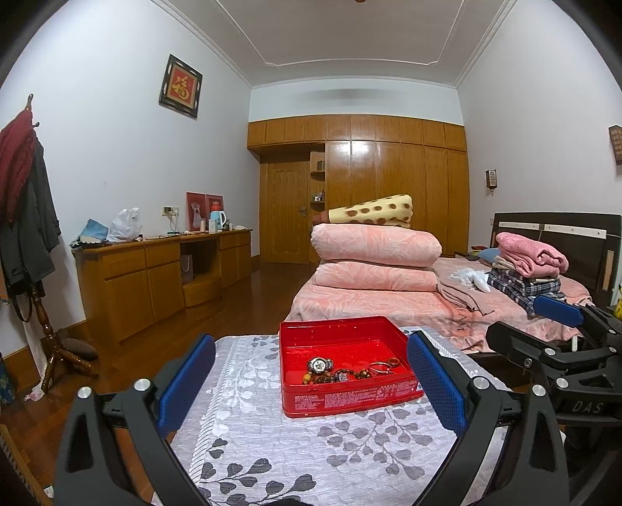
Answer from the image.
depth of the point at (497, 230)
220.7 cm
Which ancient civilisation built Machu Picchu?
The Inca
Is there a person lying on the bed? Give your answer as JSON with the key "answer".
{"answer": "no"}
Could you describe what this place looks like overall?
It's a bedroom with white walls, a dark wooden floor and wooden cabinets built along the far wall. A bed with folded bedding stands on the right, and a long wooden sideboard and a coat stand are on the left. In front, robot gripper arms with blue pads reach over a surface covered with a leaf-patterned cloth, where an open container holds some small trinkets.
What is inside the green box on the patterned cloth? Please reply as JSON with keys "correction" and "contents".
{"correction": "The box is red, not green", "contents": "a jumble of small trinkets, including what looks like a watch and some jewellery"}
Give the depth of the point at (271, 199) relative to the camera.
412.0 cm
